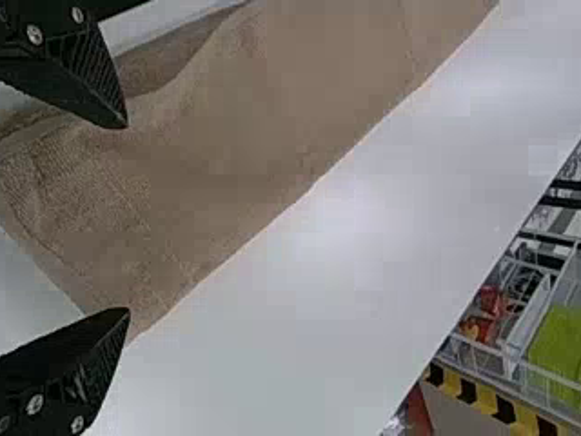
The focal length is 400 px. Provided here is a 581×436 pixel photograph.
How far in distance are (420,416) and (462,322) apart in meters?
1.120

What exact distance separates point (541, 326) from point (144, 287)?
5.840 ft

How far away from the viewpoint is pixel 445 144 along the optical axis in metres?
0.543

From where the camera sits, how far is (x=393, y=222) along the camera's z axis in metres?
0.493

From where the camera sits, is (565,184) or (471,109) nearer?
(471,109)

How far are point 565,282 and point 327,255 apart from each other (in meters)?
1.966

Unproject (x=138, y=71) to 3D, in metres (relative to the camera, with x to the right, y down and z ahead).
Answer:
(-0.100, -0.096, 0.255)

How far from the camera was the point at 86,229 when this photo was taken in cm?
24.0

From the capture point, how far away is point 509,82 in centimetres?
63.8

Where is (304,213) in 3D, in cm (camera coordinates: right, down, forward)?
(1.3, -0.4, 38.8)

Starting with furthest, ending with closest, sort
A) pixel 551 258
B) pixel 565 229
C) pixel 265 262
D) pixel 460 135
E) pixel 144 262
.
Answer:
pixel 565 229 → pixel 551 258 → pixel 460 135 → pixel 265 262 → pixel 144 262

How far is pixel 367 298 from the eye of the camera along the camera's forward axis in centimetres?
48.7

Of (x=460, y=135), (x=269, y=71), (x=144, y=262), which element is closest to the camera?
(x=144, y=262)

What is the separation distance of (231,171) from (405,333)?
0.385 metres

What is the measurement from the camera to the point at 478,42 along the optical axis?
1.811ft

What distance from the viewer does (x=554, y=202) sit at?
7.664 ft

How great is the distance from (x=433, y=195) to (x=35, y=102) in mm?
472

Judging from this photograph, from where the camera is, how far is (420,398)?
2.486 m

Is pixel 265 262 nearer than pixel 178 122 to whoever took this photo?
No

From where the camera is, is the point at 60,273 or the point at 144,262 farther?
the point at 144,262

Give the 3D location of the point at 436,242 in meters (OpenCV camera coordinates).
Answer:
(0.211, 0.035, 0.575)

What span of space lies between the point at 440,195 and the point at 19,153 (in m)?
0.499

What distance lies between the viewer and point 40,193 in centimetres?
22.3
